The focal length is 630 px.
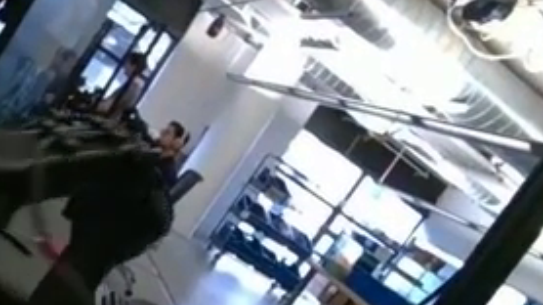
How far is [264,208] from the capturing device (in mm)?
5344

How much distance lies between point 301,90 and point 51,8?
4479 millimetres

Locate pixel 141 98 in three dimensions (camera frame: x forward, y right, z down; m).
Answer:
(5.207, -1.078, -0.446)

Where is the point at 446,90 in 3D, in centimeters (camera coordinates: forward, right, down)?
(473.6, 114.9, -40.1)

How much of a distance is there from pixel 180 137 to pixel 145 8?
1091mm

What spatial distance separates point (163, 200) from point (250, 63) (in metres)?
4.957

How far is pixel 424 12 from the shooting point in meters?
4.412

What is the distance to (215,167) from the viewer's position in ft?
17.551

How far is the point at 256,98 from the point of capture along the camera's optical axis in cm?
543.4

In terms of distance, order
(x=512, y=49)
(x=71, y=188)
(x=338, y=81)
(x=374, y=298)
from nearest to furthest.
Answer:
(x=71, y=188)
(x=512, y=49)
(x=374, y=298)
(x=338, y=81)

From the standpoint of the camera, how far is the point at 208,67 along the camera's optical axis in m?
5.372

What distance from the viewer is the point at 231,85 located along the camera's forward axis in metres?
5.407

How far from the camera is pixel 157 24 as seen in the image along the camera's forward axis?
17.202 ft

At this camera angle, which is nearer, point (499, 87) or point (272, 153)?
point (499, 87)

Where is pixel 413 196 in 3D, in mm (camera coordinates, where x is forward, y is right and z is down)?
(5487, 1110, 374)

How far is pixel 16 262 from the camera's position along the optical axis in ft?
3.133

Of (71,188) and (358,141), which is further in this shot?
(358,141)

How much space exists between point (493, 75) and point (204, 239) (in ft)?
8.006

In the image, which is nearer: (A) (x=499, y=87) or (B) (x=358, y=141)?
(A) (x=499, y=87)

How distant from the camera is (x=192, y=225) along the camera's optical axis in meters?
5.337

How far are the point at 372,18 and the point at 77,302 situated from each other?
163.42 inches

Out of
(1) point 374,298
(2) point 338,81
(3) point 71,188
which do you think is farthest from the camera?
(2) point 338,81

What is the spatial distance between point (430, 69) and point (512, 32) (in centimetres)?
53.8
